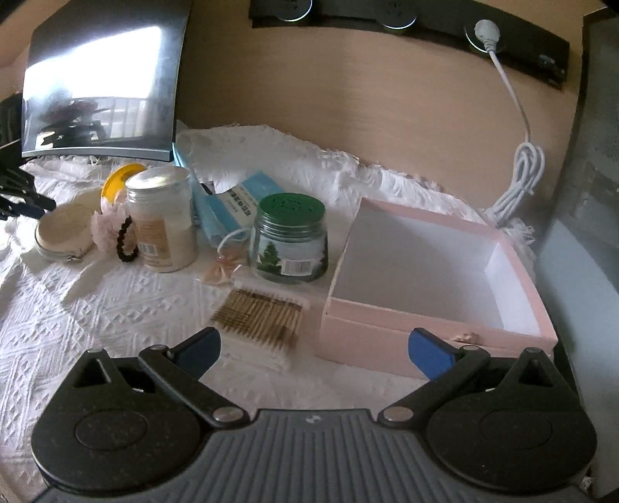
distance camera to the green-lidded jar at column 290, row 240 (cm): 26
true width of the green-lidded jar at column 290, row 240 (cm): 7
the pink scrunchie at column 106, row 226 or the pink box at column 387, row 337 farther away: pink scrunchie
